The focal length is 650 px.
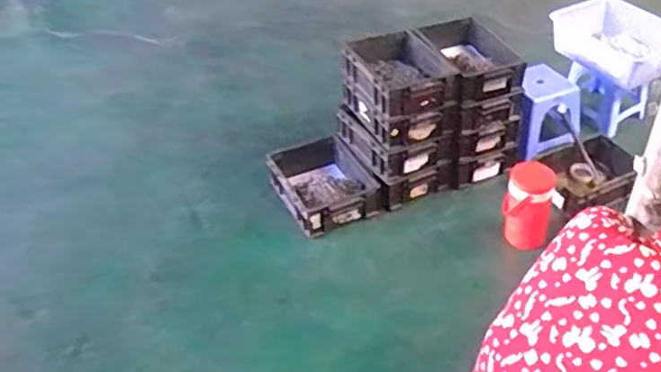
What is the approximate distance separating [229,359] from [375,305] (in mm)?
392

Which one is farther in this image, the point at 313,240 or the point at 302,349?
the point at 313,240

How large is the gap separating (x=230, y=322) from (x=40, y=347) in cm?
43.9

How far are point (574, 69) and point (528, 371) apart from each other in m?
1.90

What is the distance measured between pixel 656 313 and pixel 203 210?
1516mm

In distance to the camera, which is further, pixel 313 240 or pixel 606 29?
pixel 606 29

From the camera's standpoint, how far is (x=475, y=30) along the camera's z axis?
88.89 inches

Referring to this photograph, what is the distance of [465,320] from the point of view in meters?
1.76

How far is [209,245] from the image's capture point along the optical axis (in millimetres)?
2042

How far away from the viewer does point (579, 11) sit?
2629mm

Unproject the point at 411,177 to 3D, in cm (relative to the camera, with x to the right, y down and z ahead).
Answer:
(27.5, -2.8, 215.9)

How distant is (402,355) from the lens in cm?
170.2

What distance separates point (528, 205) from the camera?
1.89 m

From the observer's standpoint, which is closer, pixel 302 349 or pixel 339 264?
pixel 302 349

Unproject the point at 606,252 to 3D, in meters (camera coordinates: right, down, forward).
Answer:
(0.453, 0.112, 1.012)

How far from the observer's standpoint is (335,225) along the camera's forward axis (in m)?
2.13

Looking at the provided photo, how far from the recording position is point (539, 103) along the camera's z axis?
7.431 ft

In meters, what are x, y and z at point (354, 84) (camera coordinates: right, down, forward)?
(0.088, -0.330, 2.128)

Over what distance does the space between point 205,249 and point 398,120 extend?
26.39 inches

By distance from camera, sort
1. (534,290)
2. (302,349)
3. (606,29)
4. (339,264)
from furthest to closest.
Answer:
1. (606,29)
2. (339,264)
3. (302,349)
4. (534,290)

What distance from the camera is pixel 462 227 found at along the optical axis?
6.941 ft

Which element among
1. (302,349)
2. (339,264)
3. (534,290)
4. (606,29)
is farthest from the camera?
(606,29)

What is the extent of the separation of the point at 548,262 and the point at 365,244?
102.4cm
